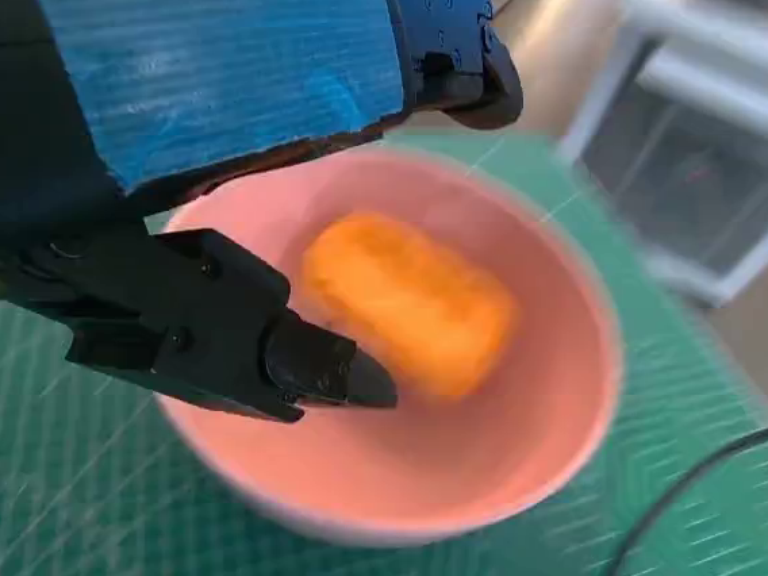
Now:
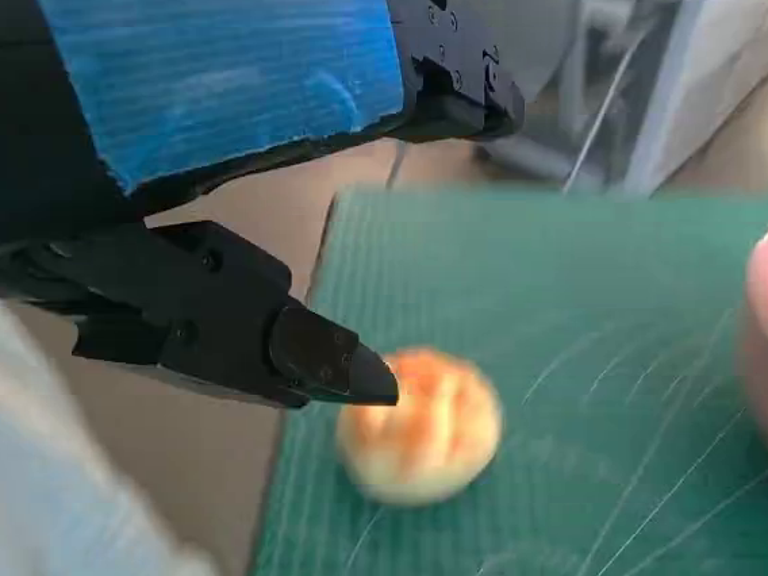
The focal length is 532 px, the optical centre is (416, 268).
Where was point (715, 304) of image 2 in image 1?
hidden
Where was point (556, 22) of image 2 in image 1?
out of view
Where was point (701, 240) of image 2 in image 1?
hidden
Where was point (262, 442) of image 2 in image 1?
out of view
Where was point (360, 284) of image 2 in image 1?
out of view
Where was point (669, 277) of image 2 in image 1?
hidden
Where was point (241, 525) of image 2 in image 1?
out of view
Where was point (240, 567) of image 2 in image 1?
out of view
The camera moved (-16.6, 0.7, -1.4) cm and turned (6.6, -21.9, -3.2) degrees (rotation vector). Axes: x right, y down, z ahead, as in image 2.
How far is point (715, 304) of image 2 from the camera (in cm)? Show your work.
In image 1: hidden, so can't triangulate
Depth by eye: about 37.3 cm
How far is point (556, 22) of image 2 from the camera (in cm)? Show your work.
In image 1: out of view, so can't triangulate
Depth by eye: about 81.7 cm
